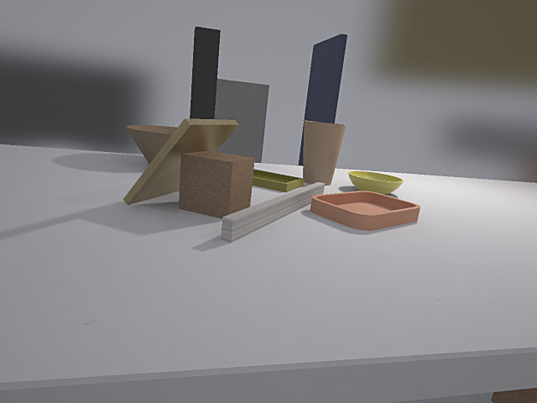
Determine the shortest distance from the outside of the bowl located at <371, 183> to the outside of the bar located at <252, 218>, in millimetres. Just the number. 87
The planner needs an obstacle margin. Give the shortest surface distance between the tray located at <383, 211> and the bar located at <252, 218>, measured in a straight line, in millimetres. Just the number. 11
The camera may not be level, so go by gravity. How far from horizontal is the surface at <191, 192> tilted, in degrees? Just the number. 90
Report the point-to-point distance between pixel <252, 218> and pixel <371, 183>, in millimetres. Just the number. 305
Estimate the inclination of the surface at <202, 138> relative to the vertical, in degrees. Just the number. 38
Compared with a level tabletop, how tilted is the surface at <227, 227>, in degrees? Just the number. 89
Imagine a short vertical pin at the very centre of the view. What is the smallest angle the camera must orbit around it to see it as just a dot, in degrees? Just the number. 76
